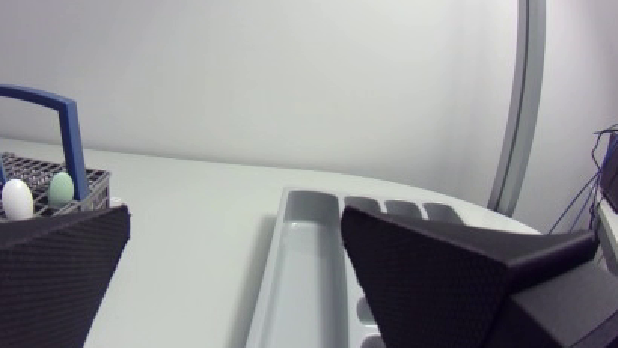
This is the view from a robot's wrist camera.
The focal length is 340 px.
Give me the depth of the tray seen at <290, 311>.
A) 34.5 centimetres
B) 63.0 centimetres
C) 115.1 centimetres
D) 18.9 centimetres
A)
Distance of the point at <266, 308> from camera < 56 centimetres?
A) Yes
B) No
A)
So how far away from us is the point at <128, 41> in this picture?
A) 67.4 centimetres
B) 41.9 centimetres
A)
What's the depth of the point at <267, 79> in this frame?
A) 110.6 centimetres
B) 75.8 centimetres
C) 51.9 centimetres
B)
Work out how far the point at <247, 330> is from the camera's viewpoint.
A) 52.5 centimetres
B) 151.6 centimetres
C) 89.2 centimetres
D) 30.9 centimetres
D)
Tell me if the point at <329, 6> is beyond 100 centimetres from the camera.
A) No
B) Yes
A)
